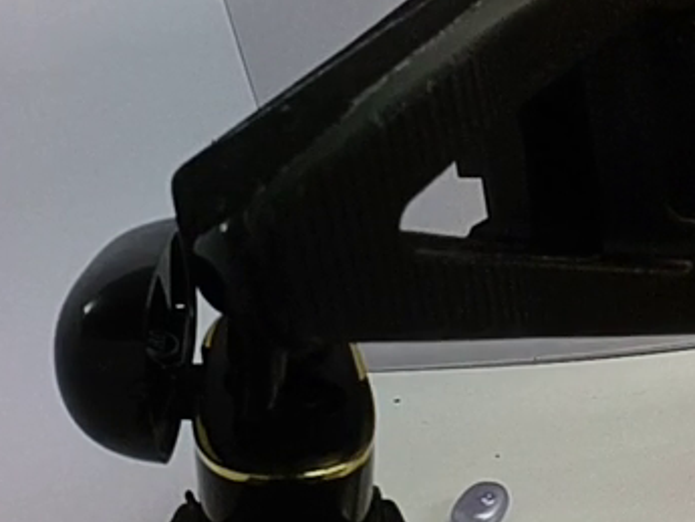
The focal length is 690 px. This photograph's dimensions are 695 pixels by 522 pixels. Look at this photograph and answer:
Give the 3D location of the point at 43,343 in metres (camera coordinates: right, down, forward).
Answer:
(-0.309, 0.090, 0.651)

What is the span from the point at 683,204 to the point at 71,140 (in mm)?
718

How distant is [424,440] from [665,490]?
313 millimetres

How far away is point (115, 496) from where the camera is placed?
0.71 meters

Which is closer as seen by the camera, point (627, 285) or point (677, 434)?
point (627, 285)

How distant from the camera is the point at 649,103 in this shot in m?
0.09

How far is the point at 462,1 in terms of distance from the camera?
0.10 metres

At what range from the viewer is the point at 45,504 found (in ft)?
2.06

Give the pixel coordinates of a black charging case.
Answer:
(285, 472)

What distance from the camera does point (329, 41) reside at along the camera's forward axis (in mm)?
914

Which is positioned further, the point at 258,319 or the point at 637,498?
the point at 637,498

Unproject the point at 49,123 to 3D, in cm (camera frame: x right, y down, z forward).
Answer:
(-32.1, -14.3, 67.6)

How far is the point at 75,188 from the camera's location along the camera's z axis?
70.2cm

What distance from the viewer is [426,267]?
0.07m

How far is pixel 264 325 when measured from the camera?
7.0cm

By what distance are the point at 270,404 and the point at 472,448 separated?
2.380ft

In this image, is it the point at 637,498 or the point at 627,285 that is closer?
the point at 627,285

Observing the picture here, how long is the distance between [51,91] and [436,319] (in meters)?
0.72
